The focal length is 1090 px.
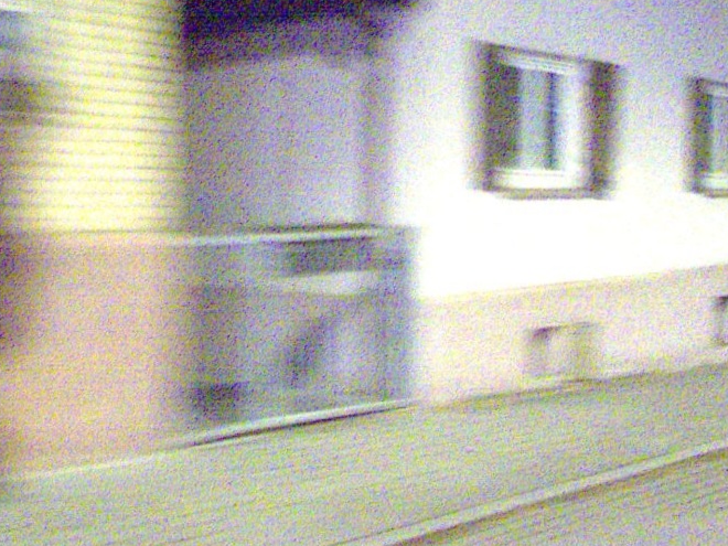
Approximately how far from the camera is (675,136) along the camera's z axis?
13.5 meters

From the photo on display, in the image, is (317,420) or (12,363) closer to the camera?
(12,363)

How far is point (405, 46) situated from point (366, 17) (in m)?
0.42

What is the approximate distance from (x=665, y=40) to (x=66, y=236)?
28.9ft

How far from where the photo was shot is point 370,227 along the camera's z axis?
29.7ft

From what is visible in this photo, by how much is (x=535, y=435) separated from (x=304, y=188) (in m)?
3.20

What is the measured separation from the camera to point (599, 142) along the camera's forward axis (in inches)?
467

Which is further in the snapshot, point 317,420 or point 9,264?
point 317,420

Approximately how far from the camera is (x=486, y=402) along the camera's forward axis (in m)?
9.95

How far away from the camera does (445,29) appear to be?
9.75 meters

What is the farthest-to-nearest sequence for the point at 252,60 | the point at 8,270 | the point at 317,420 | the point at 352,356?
the point at 252,60
the point at 352,356
the point at 317,420
the point at 8,270

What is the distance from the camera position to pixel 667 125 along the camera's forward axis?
43.8 feet

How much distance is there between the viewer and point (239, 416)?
28.0ft

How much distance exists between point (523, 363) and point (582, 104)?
108 inches

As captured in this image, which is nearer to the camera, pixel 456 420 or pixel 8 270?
pixel 8 270

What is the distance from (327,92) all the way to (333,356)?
8.80ft

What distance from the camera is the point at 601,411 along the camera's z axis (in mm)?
9819

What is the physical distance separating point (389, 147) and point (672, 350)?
17.4 feet

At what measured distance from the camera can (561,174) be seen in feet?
38.2

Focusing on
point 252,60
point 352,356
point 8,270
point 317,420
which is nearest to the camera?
point 8,270

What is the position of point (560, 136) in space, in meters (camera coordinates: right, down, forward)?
(1.93, -1.35, 11.95)

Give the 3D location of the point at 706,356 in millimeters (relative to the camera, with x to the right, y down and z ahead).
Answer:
(3924, 941, 14337)

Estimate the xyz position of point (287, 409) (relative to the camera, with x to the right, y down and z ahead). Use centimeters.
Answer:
(-59, 99, 835)
